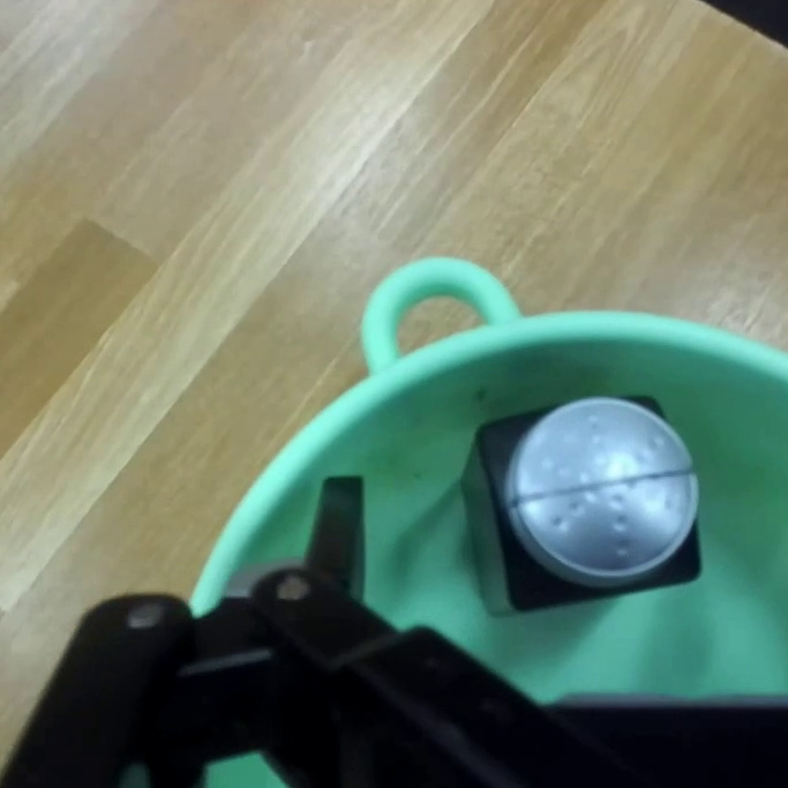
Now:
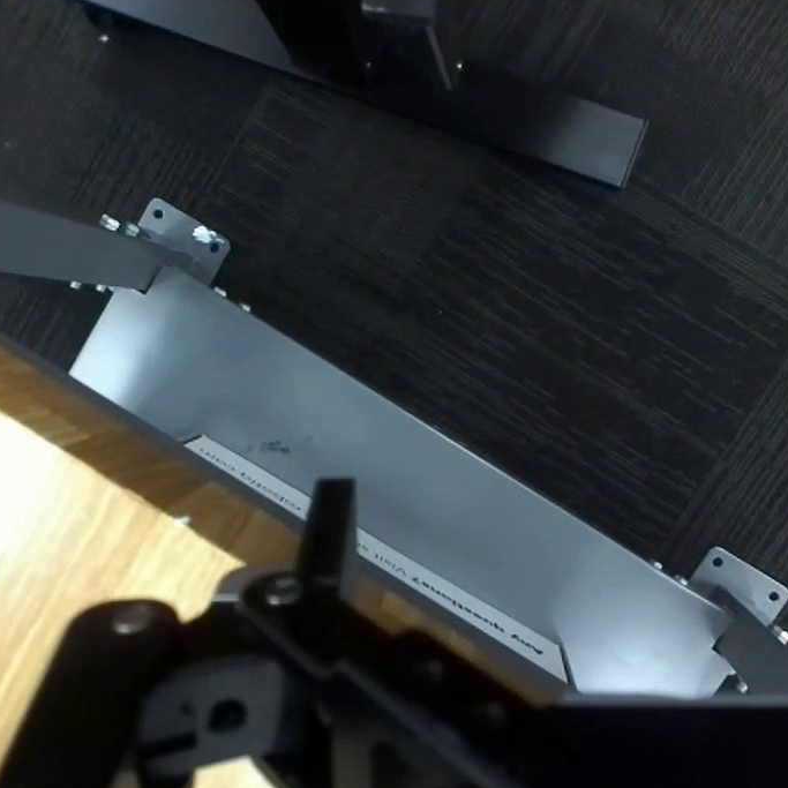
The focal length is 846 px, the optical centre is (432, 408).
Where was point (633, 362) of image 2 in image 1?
hidden
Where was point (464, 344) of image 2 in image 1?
hidden
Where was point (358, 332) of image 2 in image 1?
hidden
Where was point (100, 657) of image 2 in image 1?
on the gripper
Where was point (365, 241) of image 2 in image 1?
hidden
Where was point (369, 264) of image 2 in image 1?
hidden
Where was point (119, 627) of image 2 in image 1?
on the gripper
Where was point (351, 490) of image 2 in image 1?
on the gripper
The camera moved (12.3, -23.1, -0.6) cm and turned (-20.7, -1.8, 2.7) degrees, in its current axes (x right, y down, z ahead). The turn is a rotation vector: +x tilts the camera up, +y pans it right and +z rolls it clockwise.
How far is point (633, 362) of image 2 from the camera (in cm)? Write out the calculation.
In image 1: hidden, so can't triangulate
Depth: about 92.7 cm
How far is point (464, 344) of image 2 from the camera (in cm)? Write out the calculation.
In image 1: hidden, so can't triangulate
Depth: about 93.6 cm
